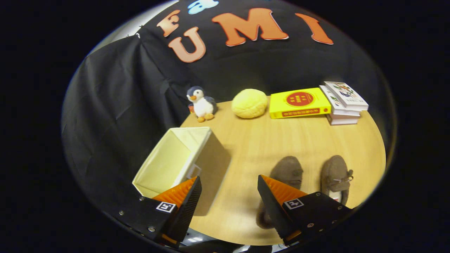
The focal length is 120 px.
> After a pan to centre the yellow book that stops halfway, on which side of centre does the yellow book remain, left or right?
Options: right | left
right
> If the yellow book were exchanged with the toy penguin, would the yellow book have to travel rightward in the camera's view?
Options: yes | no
no
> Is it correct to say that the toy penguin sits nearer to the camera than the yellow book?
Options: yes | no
no
